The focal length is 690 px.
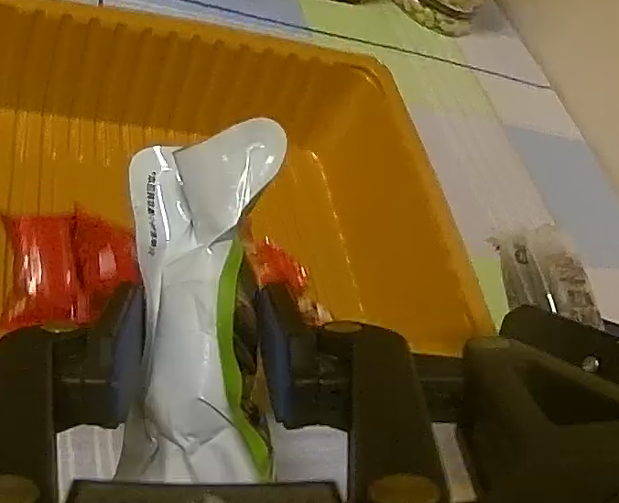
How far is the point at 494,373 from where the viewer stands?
9.4 centimetres

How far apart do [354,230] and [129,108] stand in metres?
0.15

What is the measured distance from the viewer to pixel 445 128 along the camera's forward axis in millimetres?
536

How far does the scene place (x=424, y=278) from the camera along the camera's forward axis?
0.36m

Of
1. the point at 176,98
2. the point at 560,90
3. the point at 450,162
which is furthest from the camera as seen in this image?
the point at 560,90

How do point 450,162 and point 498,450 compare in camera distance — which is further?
point 450,162

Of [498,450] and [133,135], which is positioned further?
[133,135]

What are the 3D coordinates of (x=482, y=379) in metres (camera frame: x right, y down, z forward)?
(0.025, 0.019, 0.094)

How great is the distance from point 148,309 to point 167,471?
0.110 ft

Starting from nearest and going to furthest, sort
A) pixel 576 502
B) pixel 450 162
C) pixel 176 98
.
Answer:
1. pixel 576 502
2. pixel 176 98
3. pixel 450 162

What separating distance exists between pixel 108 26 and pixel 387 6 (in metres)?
0.35

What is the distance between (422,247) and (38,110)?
22.8 centimetres

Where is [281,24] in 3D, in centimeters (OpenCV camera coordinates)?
(-2.0, -17.9, 52.0)

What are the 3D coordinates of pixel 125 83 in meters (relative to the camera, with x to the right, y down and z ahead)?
(-0.104, -0.094, 0.369)

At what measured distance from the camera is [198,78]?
0.38 meters

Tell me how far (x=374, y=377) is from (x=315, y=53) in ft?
1.11

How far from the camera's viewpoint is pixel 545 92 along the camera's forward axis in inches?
25.97

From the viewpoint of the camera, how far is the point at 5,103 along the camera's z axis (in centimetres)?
35.0

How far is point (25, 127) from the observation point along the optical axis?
1.158 ft

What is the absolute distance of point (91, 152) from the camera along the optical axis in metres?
0.37

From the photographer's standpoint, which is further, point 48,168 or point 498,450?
point 48,168

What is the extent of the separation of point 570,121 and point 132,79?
459mm

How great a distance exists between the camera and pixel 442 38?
626 mm
